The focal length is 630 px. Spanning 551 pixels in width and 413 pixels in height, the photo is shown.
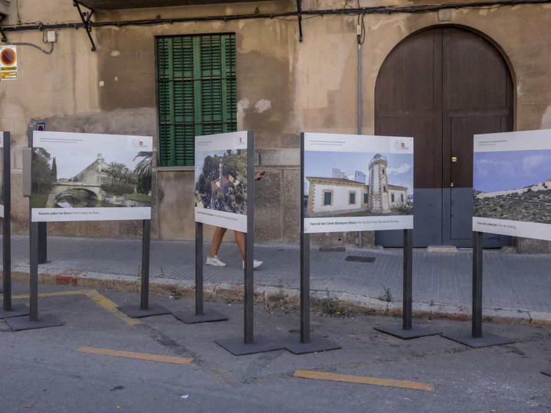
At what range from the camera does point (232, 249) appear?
10.2 m

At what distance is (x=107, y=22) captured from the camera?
11.0m

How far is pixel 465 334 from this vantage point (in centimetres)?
589

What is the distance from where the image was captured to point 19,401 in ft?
13.5

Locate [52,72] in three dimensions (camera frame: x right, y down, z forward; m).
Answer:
(-4.01, -2.42, 11.30)

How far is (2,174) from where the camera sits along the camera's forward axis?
685 centimetres

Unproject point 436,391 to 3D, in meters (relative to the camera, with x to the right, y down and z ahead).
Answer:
(1.12, 1.29, 4.37)

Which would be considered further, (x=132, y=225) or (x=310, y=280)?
(x=132, y=225)

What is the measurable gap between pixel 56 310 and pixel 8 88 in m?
6.27

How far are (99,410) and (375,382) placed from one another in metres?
1.93

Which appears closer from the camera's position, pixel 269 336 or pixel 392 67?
pixel 269 336

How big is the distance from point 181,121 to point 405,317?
636cm

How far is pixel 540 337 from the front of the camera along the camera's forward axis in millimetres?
5876

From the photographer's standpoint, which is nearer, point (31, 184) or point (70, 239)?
point (31, 184)

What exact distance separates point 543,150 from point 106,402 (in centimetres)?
386

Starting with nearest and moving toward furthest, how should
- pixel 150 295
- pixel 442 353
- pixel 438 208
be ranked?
pixel 442 353
pixel 150 295
pixel 438 208

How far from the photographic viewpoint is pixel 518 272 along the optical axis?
27.0 ft

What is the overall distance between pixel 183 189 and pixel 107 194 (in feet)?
14.4

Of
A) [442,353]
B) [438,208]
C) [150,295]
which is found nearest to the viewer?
[442,353]

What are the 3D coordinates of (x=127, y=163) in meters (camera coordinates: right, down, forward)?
(-1.56, -0.45, 6.62)

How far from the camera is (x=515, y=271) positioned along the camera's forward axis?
8.32 meters

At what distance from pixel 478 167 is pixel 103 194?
3.72m

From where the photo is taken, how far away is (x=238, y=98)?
10.6 metres
